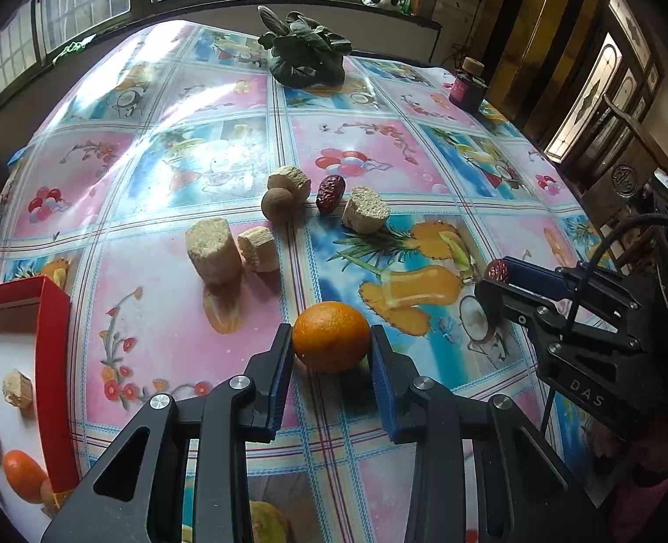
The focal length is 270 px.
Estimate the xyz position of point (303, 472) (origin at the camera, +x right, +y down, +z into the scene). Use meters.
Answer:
(-0.014, 0.095, 0.101)

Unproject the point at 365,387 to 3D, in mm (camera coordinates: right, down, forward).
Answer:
(16, 59, 128)

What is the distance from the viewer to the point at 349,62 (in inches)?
15.43

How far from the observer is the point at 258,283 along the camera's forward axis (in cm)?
14.8

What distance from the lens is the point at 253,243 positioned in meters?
0.133

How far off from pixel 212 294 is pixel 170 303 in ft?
0.087

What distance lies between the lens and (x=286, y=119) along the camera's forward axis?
0.240m

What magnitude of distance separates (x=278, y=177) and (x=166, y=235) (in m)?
0.085

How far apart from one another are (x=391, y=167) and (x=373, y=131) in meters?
0.062

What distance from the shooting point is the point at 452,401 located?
0.225 feet

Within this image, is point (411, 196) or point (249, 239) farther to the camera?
point (411, 196)

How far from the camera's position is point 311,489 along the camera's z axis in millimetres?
96

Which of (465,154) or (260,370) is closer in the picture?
(260,370)

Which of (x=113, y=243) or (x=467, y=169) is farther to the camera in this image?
(x=467, y=169)

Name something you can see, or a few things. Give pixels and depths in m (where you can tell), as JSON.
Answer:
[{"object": "orange", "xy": [331, 335], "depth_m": 0.103}, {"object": "round brown fruit", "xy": [278, 205], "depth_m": 0.157}, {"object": "red box", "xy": [53, 377]}, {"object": "table", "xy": [166, 315], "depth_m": 0.129}]

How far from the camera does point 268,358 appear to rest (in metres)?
0.092

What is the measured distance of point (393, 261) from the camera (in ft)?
0.558

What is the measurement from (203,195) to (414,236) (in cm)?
15.5
